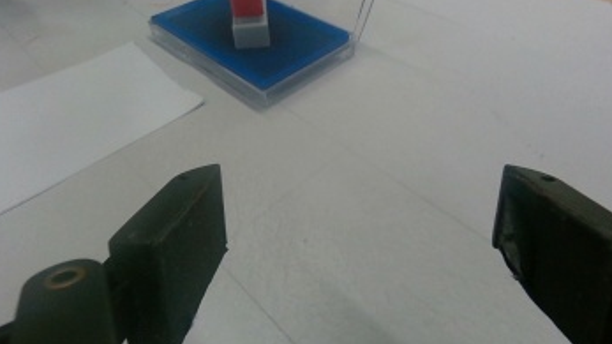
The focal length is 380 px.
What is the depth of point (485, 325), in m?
0.152
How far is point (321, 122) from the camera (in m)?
0.232
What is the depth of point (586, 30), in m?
0.308
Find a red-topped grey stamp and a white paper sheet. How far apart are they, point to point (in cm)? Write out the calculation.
Red-topped grey stamp: at (247, 2), depth ≈ 24.5 cm
White paper sheet: at (48, 122), depth ≈ 23.3 cm
Gap in the image plane ≈ 14.3 cm
Depth gap = 24.5 - 23.3 = 1.2 cm
Straight-line distance = √(gap in the image plane² + depth gap²) = √(14.3² + 1.2²) = 14.4 cm
